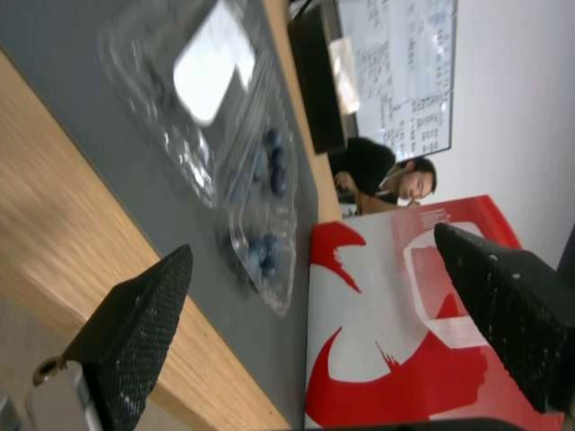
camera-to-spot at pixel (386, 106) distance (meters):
2.7
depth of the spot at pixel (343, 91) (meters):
0.6
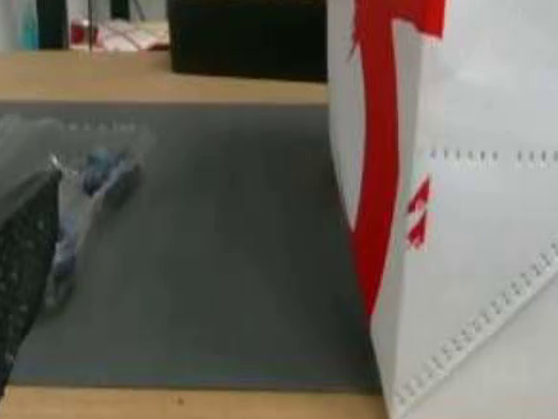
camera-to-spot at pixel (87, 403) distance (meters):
0.3
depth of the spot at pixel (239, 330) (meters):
0.3
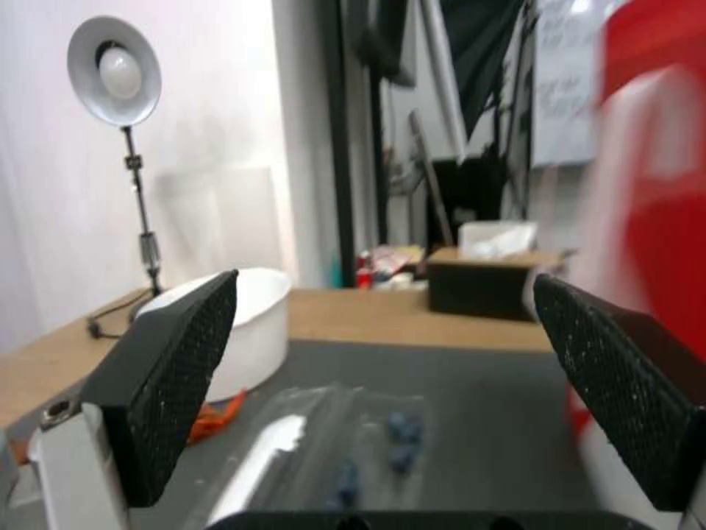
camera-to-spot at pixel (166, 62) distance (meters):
0.8
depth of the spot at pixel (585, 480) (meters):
0.3
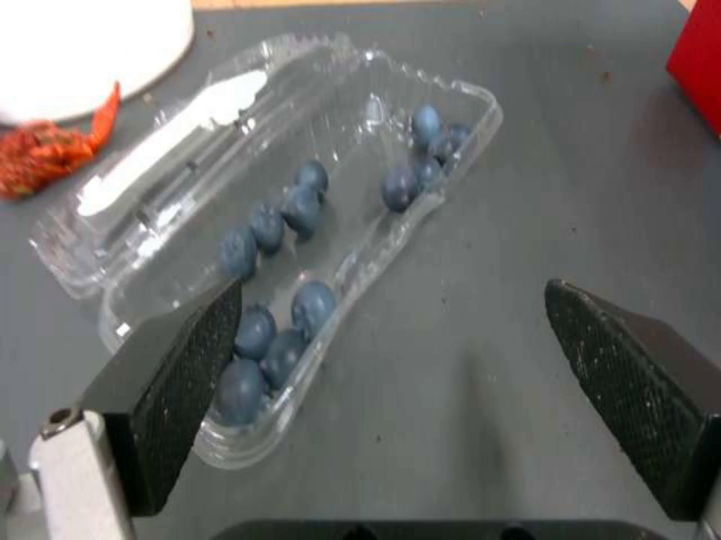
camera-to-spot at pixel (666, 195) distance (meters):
0.2
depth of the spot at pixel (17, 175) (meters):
0.2
